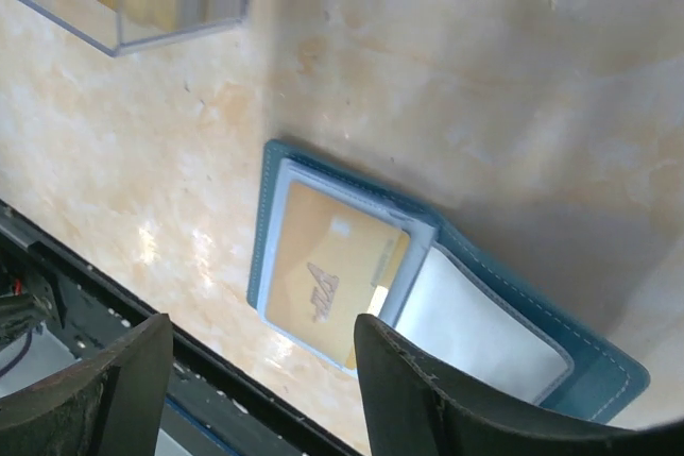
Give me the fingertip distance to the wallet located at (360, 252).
5.8 centimetres.
